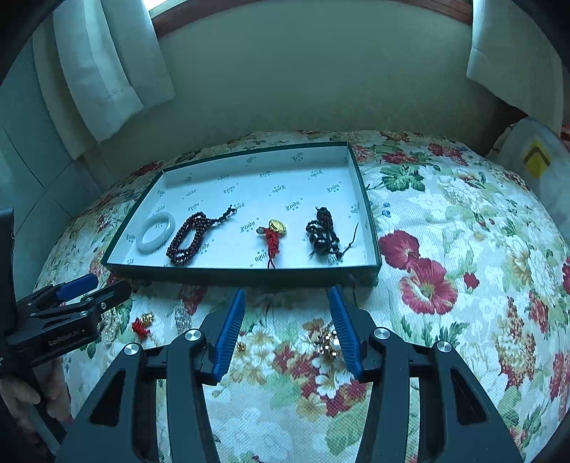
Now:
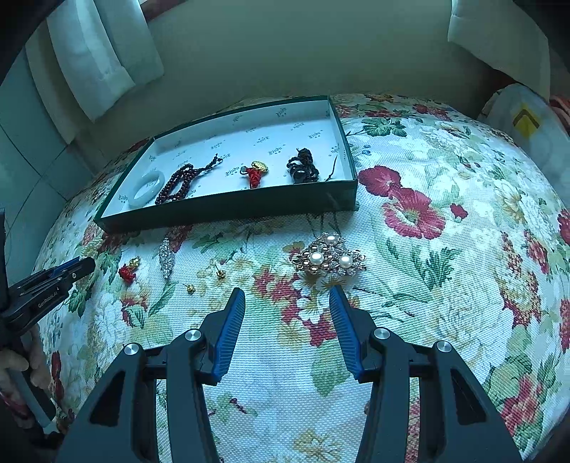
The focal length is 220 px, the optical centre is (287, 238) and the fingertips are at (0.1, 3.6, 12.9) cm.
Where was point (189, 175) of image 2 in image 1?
[202, 227]
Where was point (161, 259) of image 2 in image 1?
[176, 319]
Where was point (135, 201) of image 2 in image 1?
[144, 246]
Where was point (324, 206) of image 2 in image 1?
[344, 283]
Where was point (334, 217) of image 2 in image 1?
[353, 292]
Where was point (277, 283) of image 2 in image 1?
[297, 360]
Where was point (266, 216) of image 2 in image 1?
[285, 287]
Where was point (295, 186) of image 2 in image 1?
[319, 269]
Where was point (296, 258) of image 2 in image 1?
[316, 338]
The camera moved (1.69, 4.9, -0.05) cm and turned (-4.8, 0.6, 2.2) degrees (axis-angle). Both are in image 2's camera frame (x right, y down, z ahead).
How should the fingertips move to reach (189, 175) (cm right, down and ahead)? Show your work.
Match in image 1: (202, 227)
Lens distortion: too large to triangulate
Estimated depth ≈ 25.3 cm
Right of the camera ≈ -12.5 cm
Down from the camera ≈ -8.1 cm
From the fingertips = (right, down, depth) − fingertips = (-12.5, -8.1, 25.3) − (0.1, 3.6, 12.9) = (-12.6, -11.7, 12.4) cm
Is that point where the fingertips would close? no
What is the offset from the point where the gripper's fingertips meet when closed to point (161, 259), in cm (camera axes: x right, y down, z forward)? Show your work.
Match in image 1: (176, 319)
Lens distortion: too large to triangulate
Estimated depth ≈ 18.1 cm
Right of the camera ≈ -11.8 cm
Down from the camera ≈ 1.9 cm
From the fingertips = (right, down, depth) − fingertips = (-11.8, 1.9, 18.1) − (0.1, 3.6, 12.9) = (-11.9, -1.7, 5.2) cm
Is that point where the fingertips would close? no
